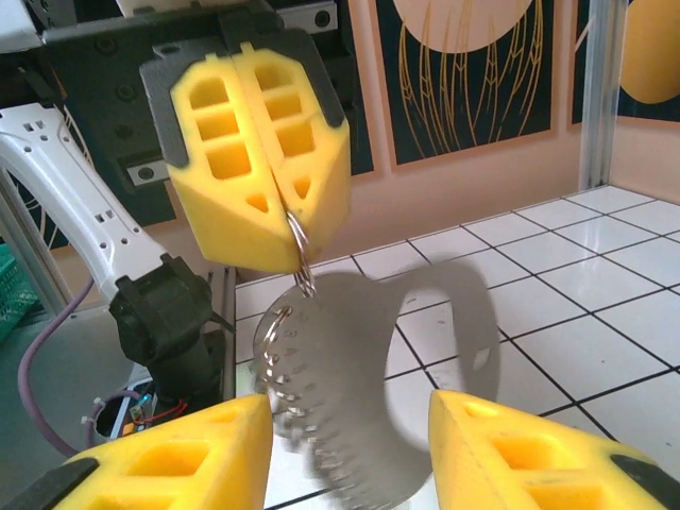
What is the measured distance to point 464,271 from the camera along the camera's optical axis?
59.5 centimetres

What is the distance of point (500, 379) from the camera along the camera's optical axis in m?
0.40

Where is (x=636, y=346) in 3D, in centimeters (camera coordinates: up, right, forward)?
(-8.5, 29.0, 40.6)

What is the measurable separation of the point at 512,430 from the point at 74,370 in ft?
2.06

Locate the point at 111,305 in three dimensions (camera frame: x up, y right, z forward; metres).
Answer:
(-0.043, -0.215, 0.391)

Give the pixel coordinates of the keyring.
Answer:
(302, 245)

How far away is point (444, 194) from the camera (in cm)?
78.9

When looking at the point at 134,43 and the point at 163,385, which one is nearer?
the point at 134,43

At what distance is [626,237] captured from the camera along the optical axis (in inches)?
23.44

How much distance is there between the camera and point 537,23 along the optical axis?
0.71 m

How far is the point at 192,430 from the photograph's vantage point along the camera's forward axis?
7.3cm

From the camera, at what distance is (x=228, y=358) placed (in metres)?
0.51

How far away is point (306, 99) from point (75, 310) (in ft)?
2.42

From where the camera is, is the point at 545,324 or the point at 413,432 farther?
the point at 545,324

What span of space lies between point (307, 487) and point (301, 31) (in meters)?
0.33

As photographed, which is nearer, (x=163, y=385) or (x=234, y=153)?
(x=234, y=153)

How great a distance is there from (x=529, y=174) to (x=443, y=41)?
30.5 centimetres

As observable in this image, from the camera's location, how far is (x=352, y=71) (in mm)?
171
